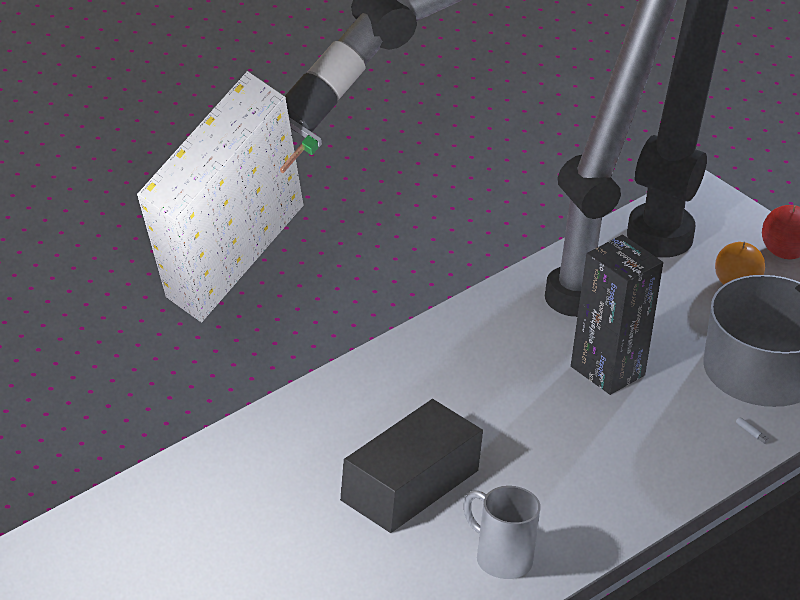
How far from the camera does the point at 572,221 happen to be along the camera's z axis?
164.31 inches

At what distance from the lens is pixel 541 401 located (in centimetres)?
409.8

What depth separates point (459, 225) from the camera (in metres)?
5.742

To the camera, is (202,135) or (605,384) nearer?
(202,135)

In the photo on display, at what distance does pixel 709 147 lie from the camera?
236.44 inches

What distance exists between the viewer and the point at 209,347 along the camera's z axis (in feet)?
17.727

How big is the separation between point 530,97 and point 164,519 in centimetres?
240.2

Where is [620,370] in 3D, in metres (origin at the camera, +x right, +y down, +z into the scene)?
(0.295, 0.094, 4.104)

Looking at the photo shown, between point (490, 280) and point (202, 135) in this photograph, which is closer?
point (202, 135)

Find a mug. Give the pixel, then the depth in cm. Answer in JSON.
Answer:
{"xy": [505, 530], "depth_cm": 377.2}

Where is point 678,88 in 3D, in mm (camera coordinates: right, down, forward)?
(386, -293, 4243)

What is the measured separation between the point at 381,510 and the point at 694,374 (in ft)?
1.797

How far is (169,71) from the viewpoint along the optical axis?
239.05 inches

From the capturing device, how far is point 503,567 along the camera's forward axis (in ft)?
12.498

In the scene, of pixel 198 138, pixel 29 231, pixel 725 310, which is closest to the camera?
pixel 198 138

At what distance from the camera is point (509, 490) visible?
382.1 cm

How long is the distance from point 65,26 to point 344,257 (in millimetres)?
913

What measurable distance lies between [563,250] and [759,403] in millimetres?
345
